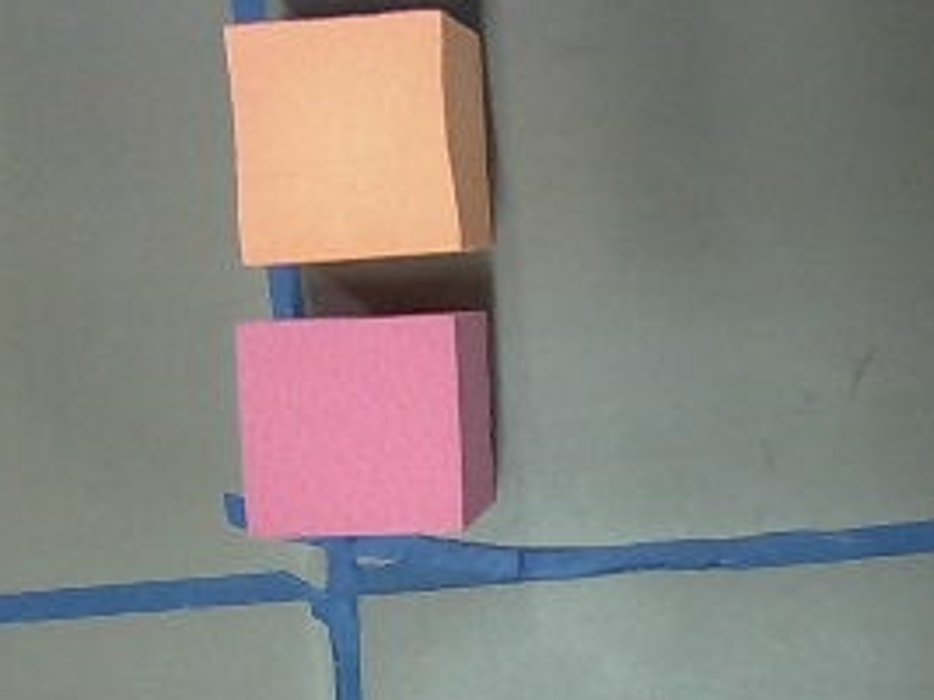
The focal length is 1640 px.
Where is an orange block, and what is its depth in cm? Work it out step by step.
Pixel: (362, 134)
Edge pixels: (237, 145), (485, 129)
Apparent size = √((485 - 237)² + (145 - 129)²) = 249 px
Physical size ≈ 6.9 cm
Distance = focal length · physical size / apparent size = 1640 · 6.9 / 249 = 45.4 cm
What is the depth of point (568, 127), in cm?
48.3
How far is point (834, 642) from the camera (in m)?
0.504
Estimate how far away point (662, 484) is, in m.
0.499
